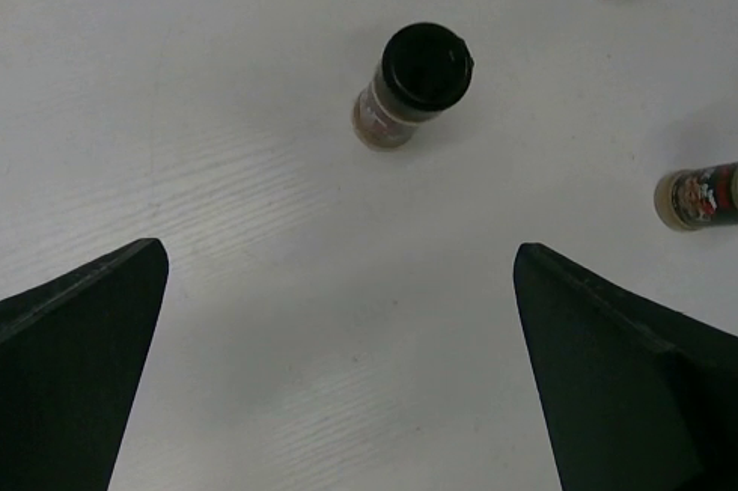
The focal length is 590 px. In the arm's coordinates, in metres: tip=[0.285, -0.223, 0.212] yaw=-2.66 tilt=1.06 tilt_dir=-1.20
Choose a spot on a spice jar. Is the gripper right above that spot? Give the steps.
Spice jar: at (405, 88)
Where the gripper would land: (288, 273)
Error right in the image ~ 0.041 m
Error up in the image ~ 0.077 m
Image right, in the arm's axes = (cos(yaw), sin(yaw)) = (cos(-2.66), sin(-2.66)) = (-0.886, -0.463)
Image up, in the arm's axes = (-sin(yaw), cos(yaw)) = (0.463, -0.886)
Move = error right * image right + error up * image up = 0.041 * (-0.886, -0.463) + 0.077 * (0.463, -0.886) = (-0.001, -0.087) m
Goal = tip + move = (0.285, -0.223) + (-0.001, -0.087) = (0.284, -0.310) m
Length of the move = sqrt((-0.001)**2 + (-0.087)**2) = 0.087 m
Lined up (within 0.02 m)? 0.087 >= 0.02, so no
